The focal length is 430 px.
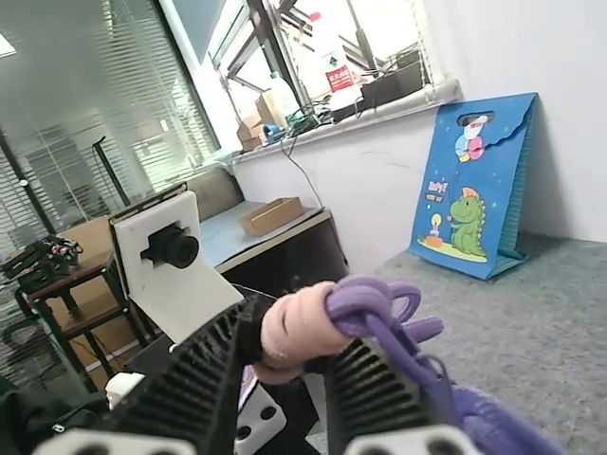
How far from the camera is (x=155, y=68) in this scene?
111.44 inches

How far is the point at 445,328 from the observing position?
55.1cm

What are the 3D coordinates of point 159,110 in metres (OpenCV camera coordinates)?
(-1.021, -0.785, 2.864)

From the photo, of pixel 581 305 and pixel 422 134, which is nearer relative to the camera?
pixel 581 305

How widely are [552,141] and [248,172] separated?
1875mm

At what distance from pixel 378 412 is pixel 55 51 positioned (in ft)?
10.590

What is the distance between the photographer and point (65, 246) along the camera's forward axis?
7.503ft

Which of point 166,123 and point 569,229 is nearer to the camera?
point 569,229

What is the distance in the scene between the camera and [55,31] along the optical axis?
2.636 m

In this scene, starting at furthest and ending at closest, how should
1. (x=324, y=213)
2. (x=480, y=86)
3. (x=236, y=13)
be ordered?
(x=236, y=13) > (x=324, y=213) > (x=480, y=86)

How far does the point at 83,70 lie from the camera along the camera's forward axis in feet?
8.888

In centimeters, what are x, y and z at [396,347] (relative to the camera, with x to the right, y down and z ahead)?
(1.9, 2.7, 9.7)

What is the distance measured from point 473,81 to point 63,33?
284.3cm

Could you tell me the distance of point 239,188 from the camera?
2.710 meters

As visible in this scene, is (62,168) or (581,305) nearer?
(581,305)

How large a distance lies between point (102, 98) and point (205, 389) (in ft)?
10.180

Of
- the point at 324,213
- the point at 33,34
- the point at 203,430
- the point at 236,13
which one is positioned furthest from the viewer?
the point at 33,34

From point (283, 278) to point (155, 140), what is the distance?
168.2 cm

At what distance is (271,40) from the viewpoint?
1705 mm

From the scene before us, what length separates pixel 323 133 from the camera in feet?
4.000

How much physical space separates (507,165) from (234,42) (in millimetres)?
1930

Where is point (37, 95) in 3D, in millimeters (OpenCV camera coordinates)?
(-1696, -818, 2637)

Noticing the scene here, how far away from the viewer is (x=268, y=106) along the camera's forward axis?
169.8 centimetres
